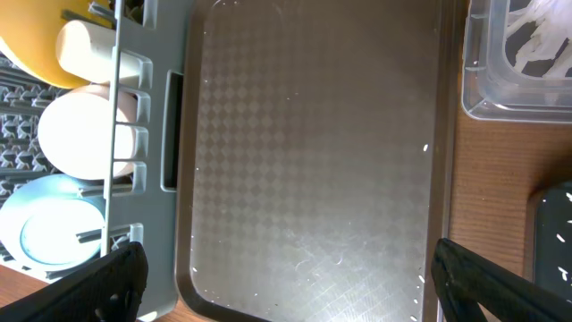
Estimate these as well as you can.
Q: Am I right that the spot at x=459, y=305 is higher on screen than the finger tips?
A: No.
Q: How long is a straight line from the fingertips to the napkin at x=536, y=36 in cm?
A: 26.1 cm.
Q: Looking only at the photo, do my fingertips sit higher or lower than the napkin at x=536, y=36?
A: Lower.
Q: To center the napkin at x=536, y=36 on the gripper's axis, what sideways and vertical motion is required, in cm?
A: 19.1 cm to the right; 6.6 cm up.
